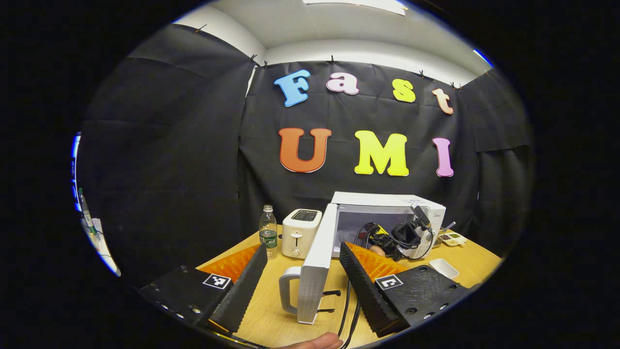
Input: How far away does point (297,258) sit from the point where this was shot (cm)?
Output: 45.5
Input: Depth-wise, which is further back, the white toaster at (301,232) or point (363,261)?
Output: white toaster at (301,232)
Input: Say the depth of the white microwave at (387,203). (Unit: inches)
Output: 16.7
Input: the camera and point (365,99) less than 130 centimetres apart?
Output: yes
